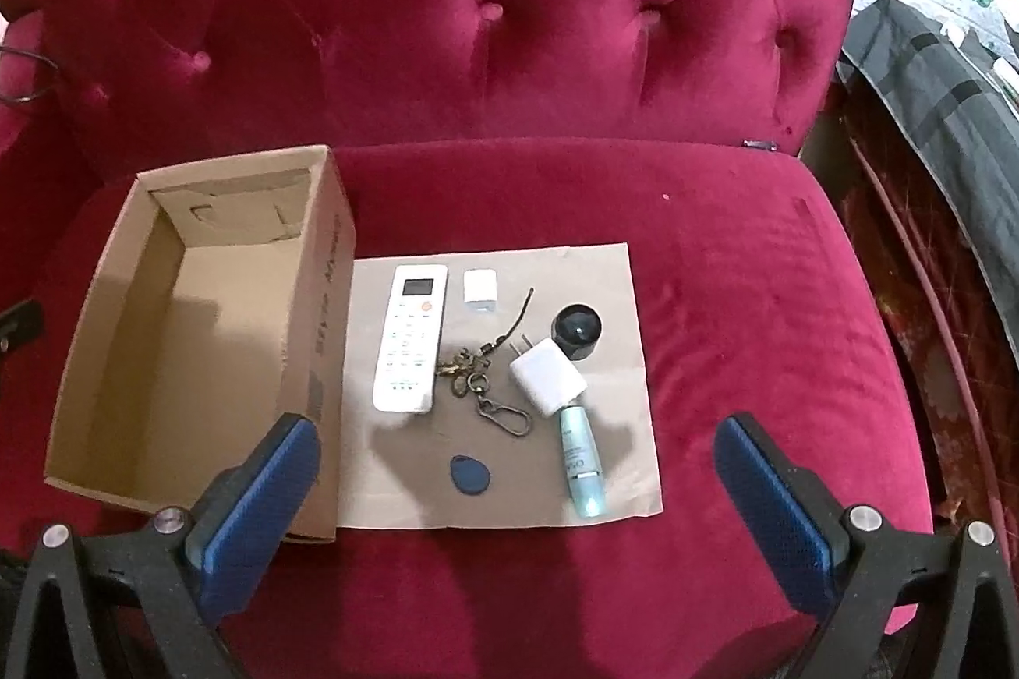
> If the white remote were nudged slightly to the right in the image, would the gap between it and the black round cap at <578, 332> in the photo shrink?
yes
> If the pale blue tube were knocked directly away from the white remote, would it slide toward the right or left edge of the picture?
right
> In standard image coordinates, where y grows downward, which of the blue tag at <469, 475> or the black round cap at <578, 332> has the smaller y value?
the black round cap
